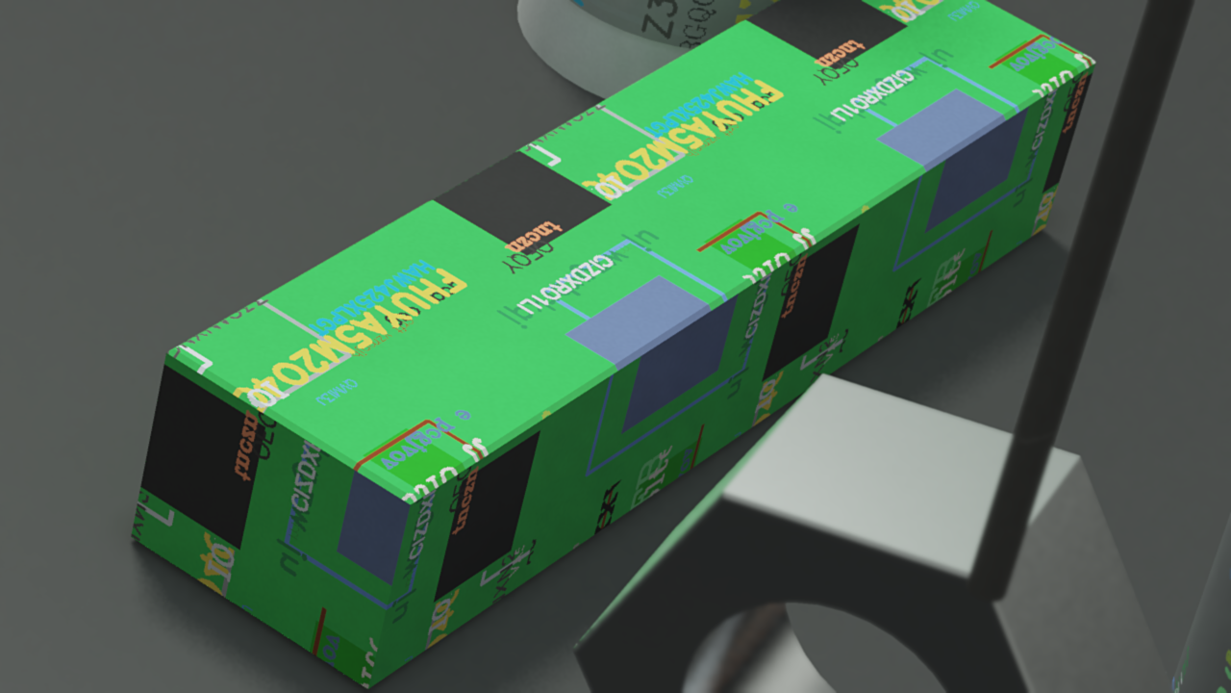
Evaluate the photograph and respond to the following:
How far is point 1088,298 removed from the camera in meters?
0.371

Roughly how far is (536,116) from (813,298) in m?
0.092

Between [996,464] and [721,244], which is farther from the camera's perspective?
[721,244]

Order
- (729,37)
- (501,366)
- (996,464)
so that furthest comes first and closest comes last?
1. (729,37)
2. (501,366)
3. (996,464)

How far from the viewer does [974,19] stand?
0.903 m

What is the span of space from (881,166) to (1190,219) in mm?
100

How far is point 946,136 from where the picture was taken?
2.850ft

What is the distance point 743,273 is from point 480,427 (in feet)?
0.225

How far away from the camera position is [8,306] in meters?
0.837

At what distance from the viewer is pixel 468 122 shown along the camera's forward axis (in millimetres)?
911

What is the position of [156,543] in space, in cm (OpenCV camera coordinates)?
(-7.1, 3.0, 79.0)

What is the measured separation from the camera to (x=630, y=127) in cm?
85.0

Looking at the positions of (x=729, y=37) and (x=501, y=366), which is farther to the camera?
(x=729, y=37)

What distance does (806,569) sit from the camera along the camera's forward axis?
1.293 feet

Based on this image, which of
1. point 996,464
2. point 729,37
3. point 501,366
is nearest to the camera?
point 996,464

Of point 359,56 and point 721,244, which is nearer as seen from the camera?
point 721,244

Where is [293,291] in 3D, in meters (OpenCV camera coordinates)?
(-0.050, -0.009, 0.791)

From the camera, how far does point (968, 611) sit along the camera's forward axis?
38.9 centimetres

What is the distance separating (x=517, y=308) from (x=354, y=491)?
54mm

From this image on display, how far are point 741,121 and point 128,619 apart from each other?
0.487ft

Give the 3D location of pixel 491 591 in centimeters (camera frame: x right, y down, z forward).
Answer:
(-1.9, 3.8, 79.5)

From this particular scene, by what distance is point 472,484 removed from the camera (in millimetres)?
769

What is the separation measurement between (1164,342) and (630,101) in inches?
4.38
